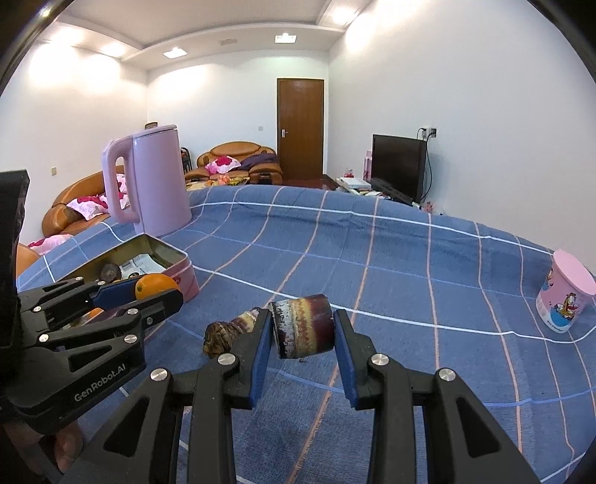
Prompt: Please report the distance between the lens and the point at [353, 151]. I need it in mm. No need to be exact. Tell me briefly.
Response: Estimated at 2815 mm.

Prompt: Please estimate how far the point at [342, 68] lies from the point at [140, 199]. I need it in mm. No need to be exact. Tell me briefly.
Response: approx 3730 mm

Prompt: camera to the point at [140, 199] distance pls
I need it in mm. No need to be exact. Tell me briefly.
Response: Maybe 350 mm.

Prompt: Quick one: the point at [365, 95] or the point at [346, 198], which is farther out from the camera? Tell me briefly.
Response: The point at [365, 95] is further away.

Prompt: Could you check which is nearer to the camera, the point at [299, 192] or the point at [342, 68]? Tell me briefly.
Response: That's the point at [299, 192].

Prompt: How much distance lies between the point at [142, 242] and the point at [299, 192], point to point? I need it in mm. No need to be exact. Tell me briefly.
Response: Close to 282 mm.

